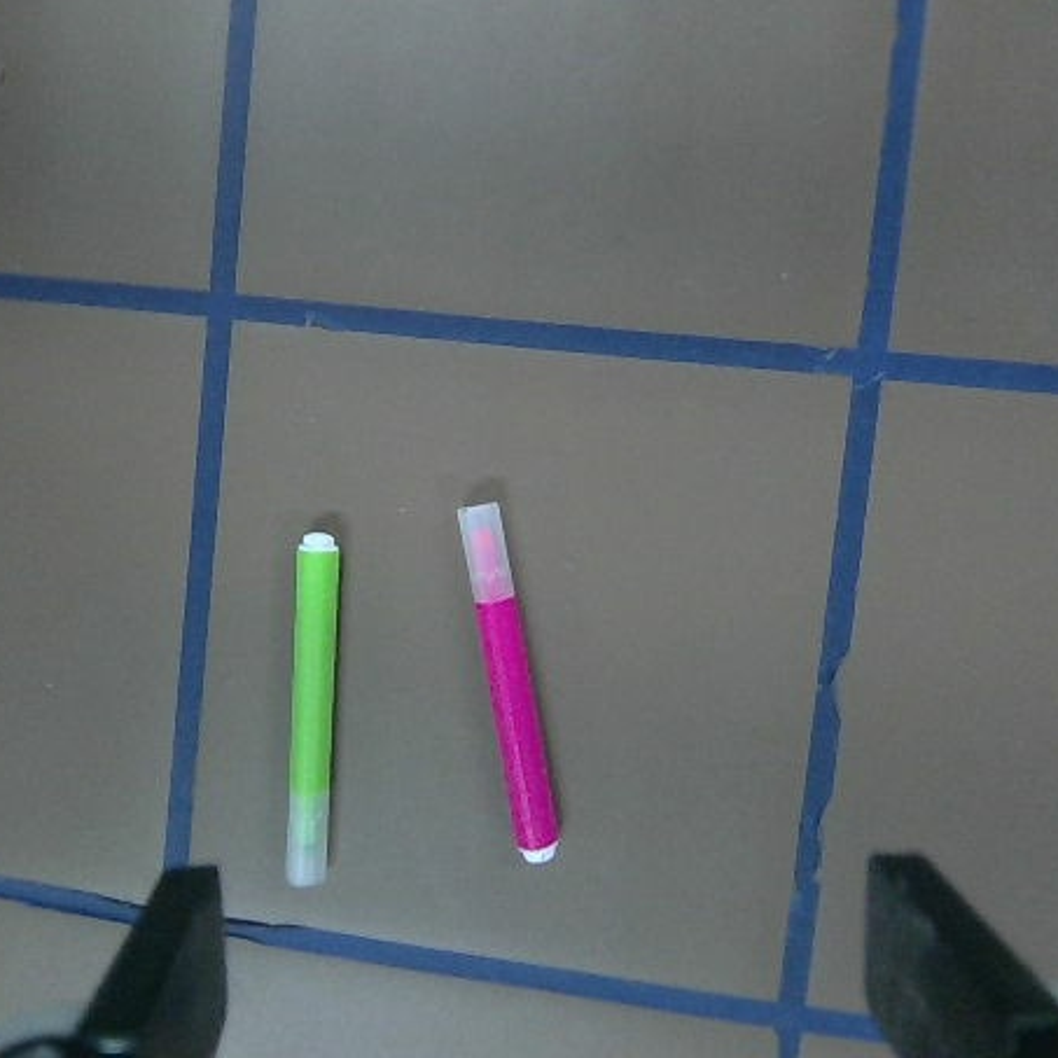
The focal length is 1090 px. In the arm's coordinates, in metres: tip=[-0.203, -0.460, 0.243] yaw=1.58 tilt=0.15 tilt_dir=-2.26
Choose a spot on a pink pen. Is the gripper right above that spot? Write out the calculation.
Pink pen: at (503, 636)
Going straight down, the gripper lands at: (569, 641)
Error right in the image ≈ -0.024 m
Error up in the image ≈ 0.003 m
Image right, in the arm's axes = (cos(yaw), sin(yaw)) = (cos(1.58), sin(1.58)) = (-0.009, 1.000)
Image up, in the arm's axes = (-sin(yaw), cos(yaw)) = (-1.000, -0.009)
Move = error right × image right + error up × image up = -0.024 × (-0.009, 1.000) + 0.003 × (-1.000, -0.009) = (-0.003, -0.024) m
Goal = tip + move = (-0.203, -0.460) + (-0.003, -0.024) = (-0.206, -0.484) m
Distance to move = √((-0.003)² + (-0.024)²) = 0.024 m
Lined up (within 0.02 m)? 0.024 ≥ 0.02, so no
